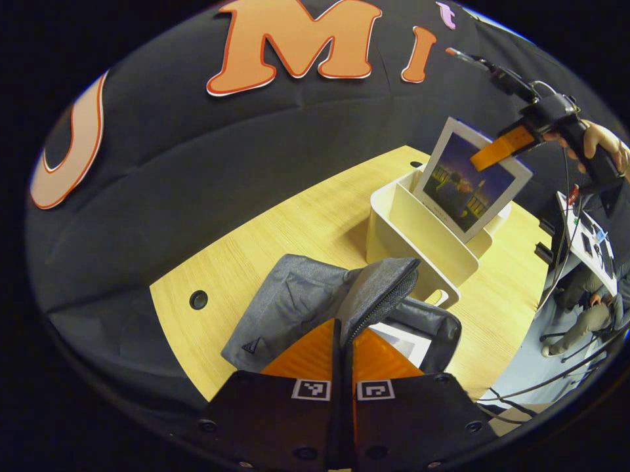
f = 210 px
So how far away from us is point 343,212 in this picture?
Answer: 23.1 in.
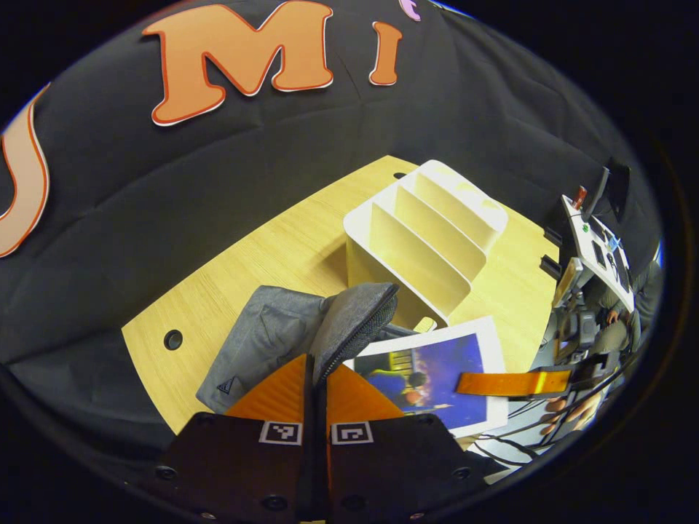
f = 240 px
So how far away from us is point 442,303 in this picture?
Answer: 17.4 in.
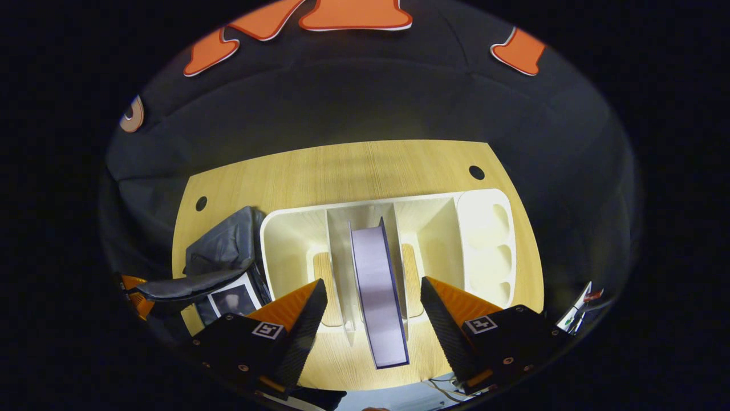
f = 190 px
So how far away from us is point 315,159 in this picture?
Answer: 18.1 in.
